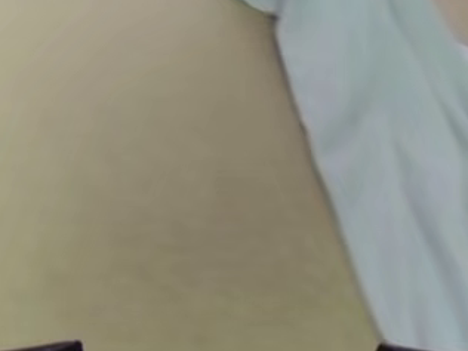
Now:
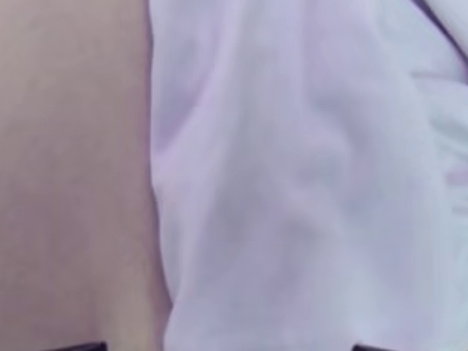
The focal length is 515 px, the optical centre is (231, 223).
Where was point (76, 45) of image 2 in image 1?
[275, 166]
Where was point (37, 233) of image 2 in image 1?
[260, 238]
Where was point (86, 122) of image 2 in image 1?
[280, 199]
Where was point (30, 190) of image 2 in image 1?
[258, 221]
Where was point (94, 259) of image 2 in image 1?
[282, 253]
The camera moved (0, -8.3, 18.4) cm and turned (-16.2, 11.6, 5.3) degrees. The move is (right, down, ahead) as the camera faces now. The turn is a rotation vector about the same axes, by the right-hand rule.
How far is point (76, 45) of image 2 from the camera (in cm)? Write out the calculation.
Same point in image 1: (275, 166)
Lens distortion: too large to triangulate
Estimated depth ≈ 14.6 cm
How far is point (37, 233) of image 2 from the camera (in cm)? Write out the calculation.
Same point in image 1: (260, 238)
Lens distortion: too large to triangulate
Estimated depth ≈ 12.6 cm
